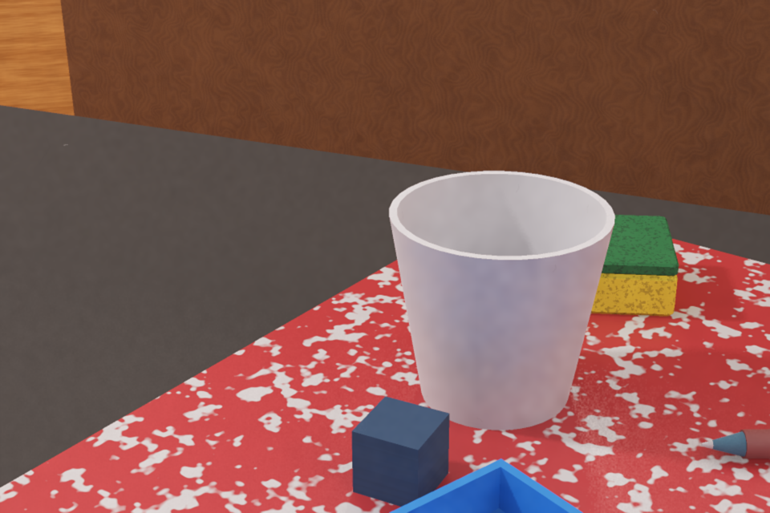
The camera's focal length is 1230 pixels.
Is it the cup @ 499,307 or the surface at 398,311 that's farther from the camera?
the surface at 398,311
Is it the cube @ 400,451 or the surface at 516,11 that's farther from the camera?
the surface at 516,11
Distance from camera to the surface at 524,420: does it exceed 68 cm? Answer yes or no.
no
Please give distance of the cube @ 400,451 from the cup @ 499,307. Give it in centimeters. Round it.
7 cm
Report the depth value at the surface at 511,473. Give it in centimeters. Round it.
42 cm
